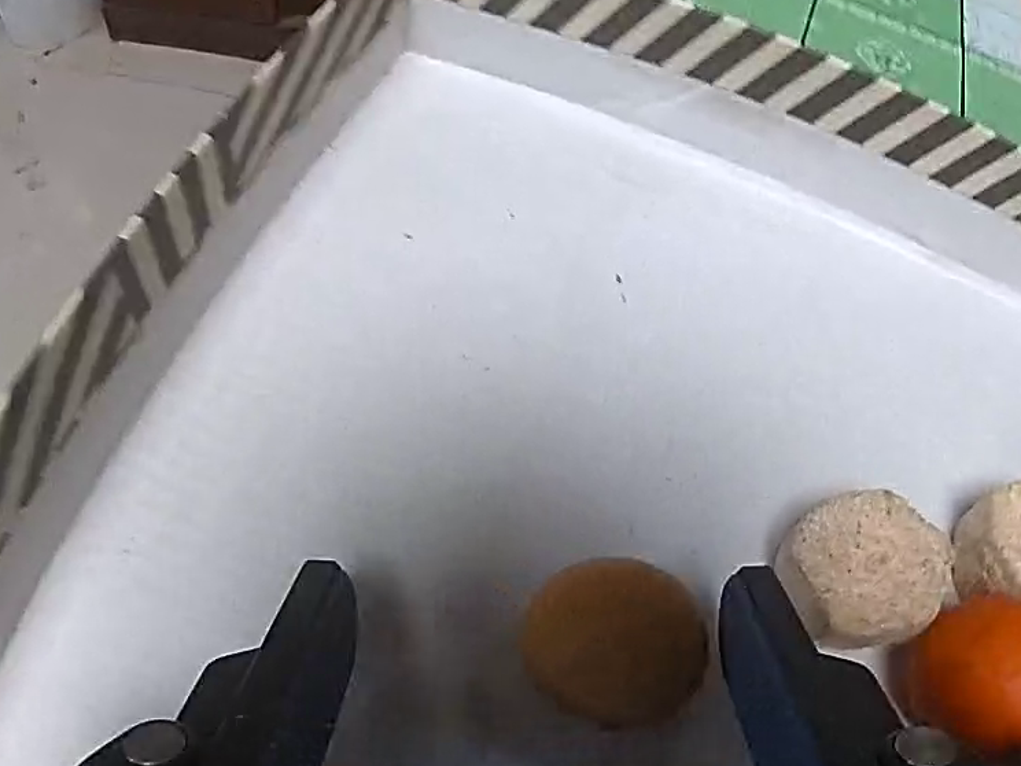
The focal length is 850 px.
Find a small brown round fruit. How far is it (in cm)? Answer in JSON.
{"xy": [609, 630], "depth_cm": 11.8}
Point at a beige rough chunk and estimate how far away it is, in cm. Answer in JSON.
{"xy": [861, 563], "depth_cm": 13.1}
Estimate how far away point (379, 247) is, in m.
0.17
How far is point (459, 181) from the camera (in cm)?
18.3
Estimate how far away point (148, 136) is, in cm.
129.1
